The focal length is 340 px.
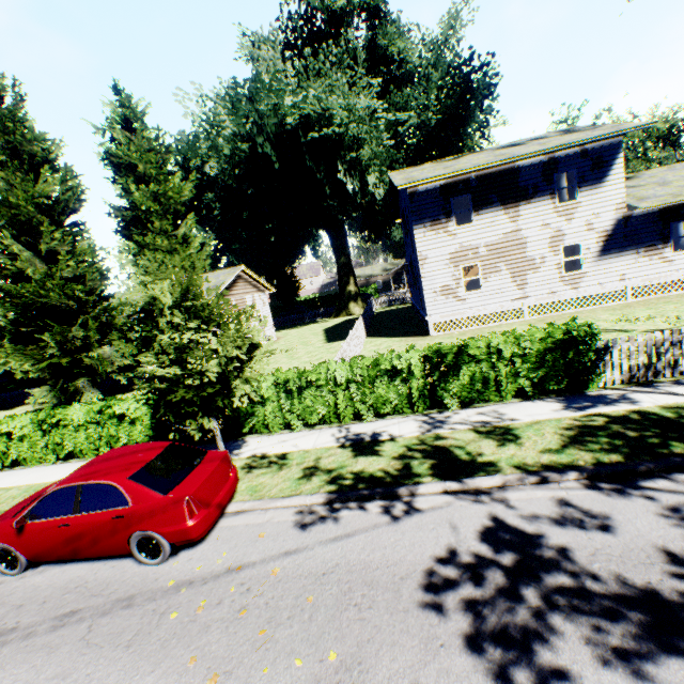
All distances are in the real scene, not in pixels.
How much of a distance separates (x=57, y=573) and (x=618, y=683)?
8414mm

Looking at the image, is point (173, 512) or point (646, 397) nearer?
point (173, 512)

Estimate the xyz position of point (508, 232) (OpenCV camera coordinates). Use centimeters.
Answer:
(864, -570, 1778)

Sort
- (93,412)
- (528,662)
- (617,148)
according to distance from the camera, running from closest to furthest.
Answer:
(528,662)
(93,412)
(617,148)

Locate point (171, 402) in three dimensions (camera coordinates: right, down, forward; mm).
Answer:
(-3707, 1313, 7438)

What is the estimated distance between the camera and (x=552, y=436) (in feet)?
23.3

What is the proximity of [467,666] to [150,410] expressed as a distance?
34.5 feet

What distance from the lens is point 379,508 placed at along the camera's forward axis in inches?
244

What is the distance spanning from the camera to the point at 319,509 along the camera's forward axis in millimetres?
6527

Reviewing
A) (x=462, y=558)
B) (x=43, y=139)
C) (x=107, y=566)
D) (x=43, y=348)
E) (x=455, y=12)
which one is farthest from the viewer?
(x=455, y=12)

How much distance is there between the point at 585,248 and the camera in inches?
688

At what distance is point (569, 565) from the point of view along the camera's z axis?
438 cm

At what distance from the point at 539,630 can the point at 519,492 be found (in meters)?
2.40

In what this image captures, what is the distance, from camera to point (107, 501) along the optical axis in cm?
595

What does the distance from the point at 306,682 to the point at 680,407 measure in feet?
28.1

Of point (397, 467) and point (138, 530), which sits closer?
point (138, 530)

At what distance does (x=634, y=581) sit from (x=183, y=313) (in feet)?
27.1

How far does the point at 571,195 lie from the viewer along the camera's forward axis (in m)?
21.0

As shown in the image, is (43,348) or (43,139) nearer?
(43,139)

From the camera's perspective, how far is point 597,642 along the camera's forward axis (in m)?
3.50

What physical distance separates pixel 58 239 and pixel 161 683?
21.5m

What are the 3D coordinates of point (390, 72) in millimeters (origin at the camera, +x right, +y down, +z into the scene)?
(4474, -24831, 31469)

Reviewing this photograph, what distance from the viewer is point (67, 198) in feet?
62.6
